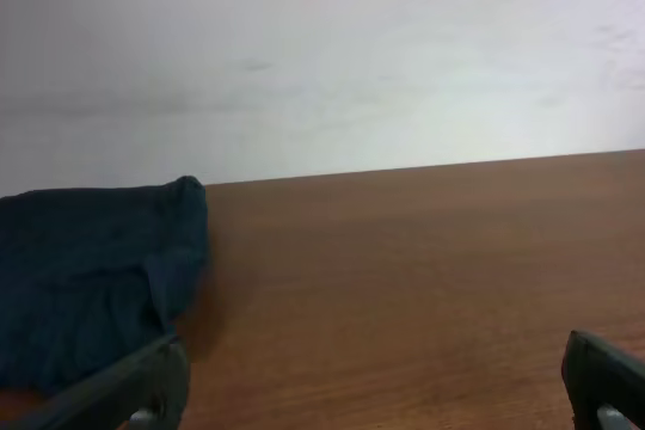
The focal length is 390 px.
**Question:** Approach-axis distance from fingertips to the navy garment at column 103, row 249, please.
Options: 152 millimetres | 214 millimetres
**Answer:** 214 millimetres

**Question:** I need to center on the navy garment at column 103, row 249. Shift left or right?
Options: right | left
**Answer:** left

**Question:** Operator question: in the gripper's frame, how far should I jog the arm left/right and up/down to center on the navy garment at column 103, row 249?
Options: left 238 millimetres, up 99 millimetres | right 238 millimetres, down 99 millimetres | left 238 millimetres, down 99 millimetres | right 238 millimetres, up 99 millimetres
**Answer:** left 238 millimetres, down 99 millimetres

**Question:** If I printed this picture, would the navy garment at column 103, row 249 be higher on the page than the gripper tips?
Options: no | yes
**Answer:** yes

